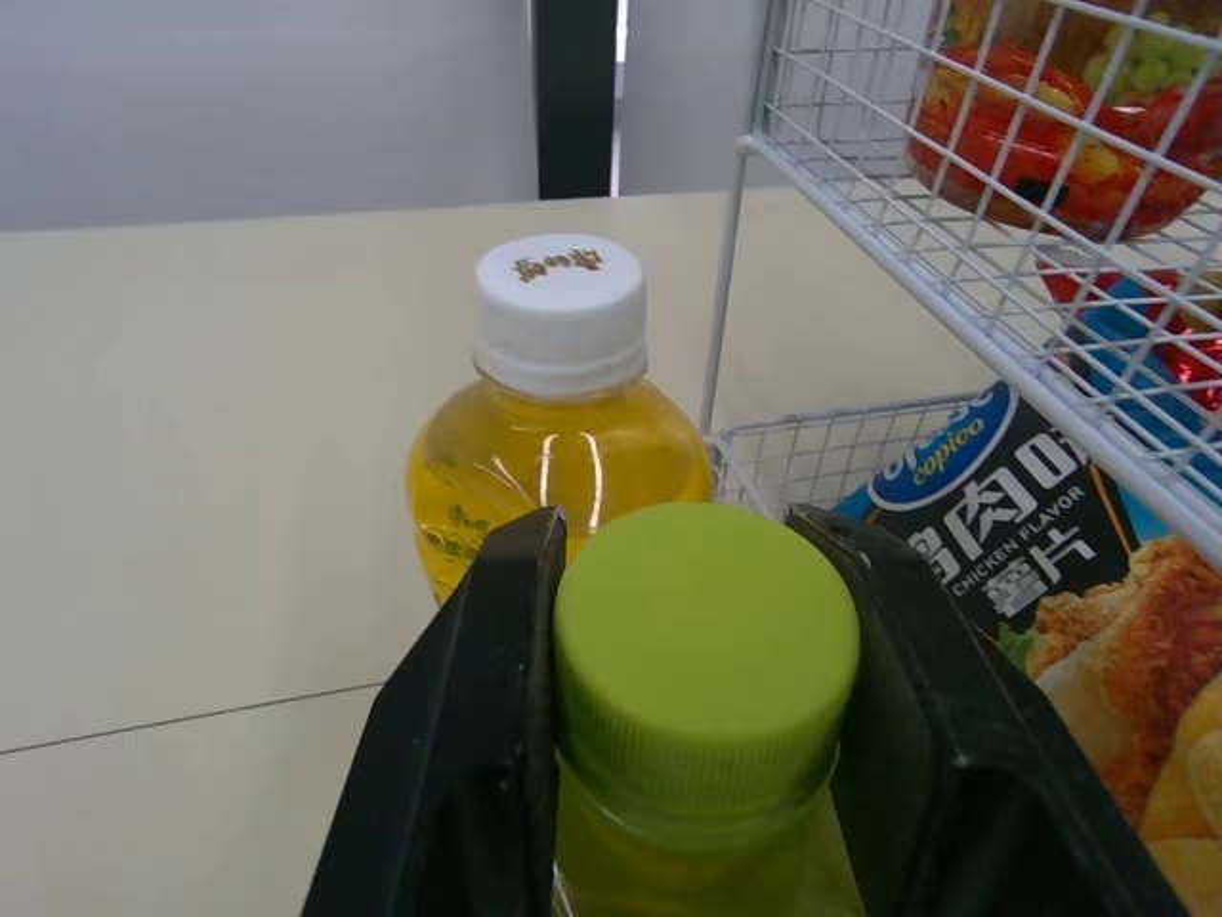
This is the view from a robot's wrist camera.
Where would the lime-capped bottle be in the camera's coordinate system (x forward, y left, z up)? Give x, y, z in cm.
(6.9, -0.8, -1.7)
